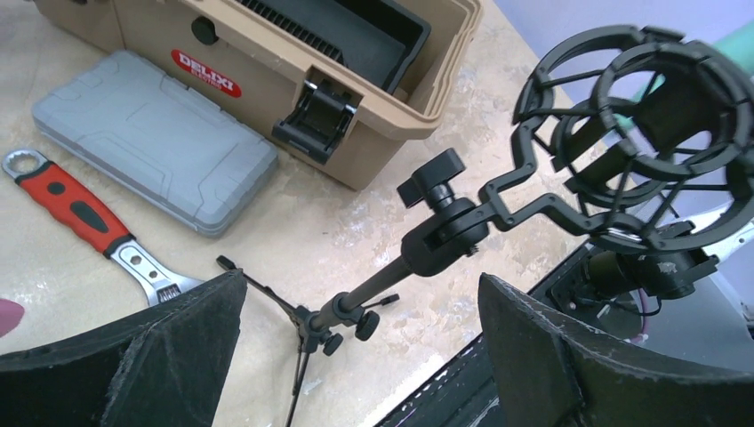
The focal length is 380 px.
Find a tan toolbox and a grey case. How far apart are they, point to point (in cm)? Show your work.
Tan toolbox: pixel (294, 77), depth ≈ 31.8 cm
Grey case: pixel (134, 122), depth ≈ 36.6 cm
Difference across the image ≈ 16.8 cm
Depth difference = 36.6 − 31.8 = 4.8 cm
Distance = √(difference across the image² + depth difference²) = √(16.8² + 4.8²) = 17.5 cm
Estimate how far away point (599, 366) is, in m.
0.067
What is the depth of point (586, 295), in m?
0.544
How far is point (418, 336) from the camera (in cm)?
44.1
